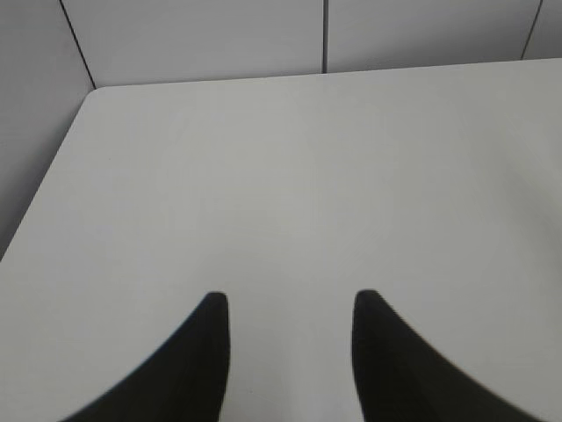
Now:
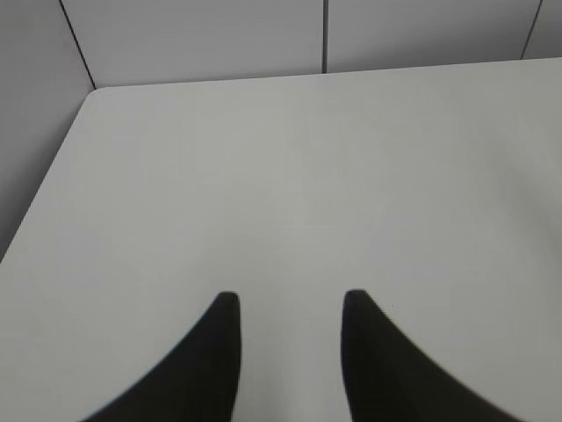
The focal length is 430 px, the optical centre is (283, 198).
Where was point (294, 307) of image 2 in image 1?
[295, 307]
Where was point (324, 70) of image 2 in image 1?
[324, 70]
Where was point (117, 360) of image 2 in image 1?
[117, 361]
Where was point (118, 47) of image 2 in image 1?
[117, 47]
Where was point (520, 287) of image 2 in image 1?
[521, 287]
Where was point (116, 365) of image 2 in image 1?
[116, 365]
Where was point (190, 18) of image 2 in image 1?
[190, 18]
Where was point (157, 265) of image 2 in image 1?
[157, 266]
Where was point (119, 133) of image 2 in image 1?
[119, 132]
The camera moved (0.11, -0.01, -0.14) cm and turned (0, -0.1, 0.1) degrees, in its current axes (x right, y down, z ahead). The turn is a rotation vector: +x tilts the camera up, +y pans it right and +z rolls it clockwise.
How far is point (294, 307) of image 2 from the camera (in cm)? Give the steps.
In image 1: (295, 307)
Lens distortion: small
Corrected for the turn = (295, 307) rotated by (0, 0.1, -0.1) degrees = (296, 307)
Parallax in x = 296 − 294 = 2 px, too small to triangulate
Estimated depth ≈ 35.9 cm
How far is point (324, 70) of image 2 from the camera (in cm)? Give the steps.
In image 1: (324, 70)
Lens distortion: small
Corrected for the turn = (324, 70) rotated by (0, 0.1, -0.1) degrees = (325, 70)
Parallax in x = 325 − 324 = 1 px, too small to triangulate
Estimated depth ≈ 64.3 cm
